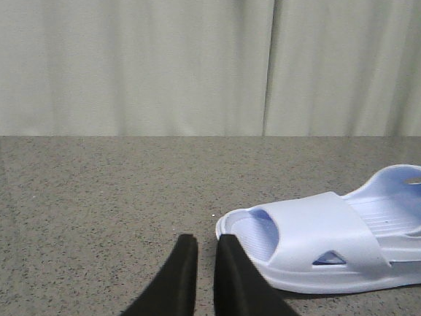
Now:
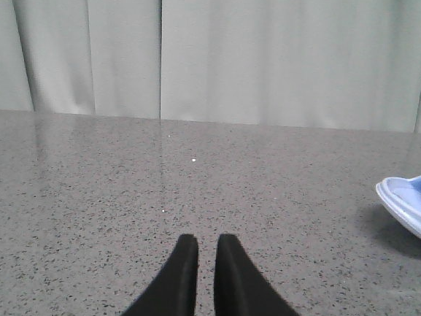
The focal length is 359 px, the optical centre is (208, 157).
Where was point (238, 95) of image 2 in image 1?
[91, 106]
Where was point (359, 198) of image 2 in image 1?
[207, 227]
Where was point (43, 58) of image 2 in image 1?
out of view
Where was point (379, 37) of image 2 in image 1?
[226, 48]
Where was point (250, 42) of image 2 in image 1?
[98, 49]
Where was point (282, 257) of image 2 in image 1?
out of view
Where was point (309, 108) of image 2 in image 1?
[167, 116]
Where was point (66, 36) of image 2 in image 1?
out of view
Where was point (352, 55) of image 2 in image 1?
[203, 65]
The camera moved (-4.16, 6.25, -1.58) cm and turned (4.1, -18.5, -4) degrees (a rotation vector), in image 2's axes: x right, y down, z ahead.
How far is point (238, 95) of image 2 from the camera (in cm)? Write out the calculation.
In image 1: (91, 106)
Lens distortion: small
Without the rotation = (91, 106) rotated by (-4.1, 18.5, 4) degrees = (214, 130)
Shift in y = 130 − 95 = 35 px
Pixels from centre = 130 − 157 = -27 px
Depth = (focal length × move down − pixels from centre × move ahead) ÷ shift = (359 × 6.25 − (-27) × (-1.58)) ÷ 35 = (2243.75 − 42.66) ÷ 35 = 2201.09 ÷ 35 = 62.9 cm
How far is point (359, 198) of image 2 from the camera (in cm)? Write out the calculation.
In image 1: (207, 227)
Lens distortion: small
Without the rotation = (207, 227) rotated by (-4.1, 18.5, 4) degrees = (322, 263)
Shift in y = 263 − 198 = 65 px
Pixels from centre = 263 − 157 = 106 px
Depth = (focal length × move down − pixels from centre × move ahead) ÷ shift = (359 × 6.25 − 106 × (-1.58)) ÷ 65 = (2243.75 − (-167.48)) ÷ 65 = 2411.23 ÷ 65 = 37.1 cm
